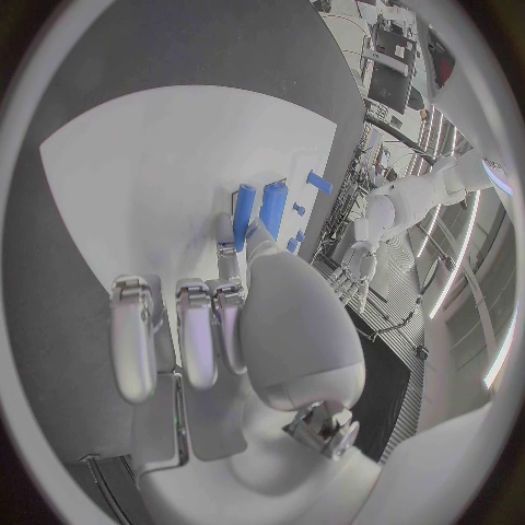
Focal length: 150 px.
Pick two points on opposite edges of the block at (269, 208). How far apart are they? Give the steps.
Real span ≈ 2.5 cm
Edges: (260, 207), (283, 211)
Span in the image = √((283 − 260)² + (211 − 207)²) = 23 px
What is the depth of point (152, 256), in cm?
9.7
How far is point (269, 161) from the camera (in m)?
0.15
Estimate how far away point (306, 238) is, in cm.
47.8
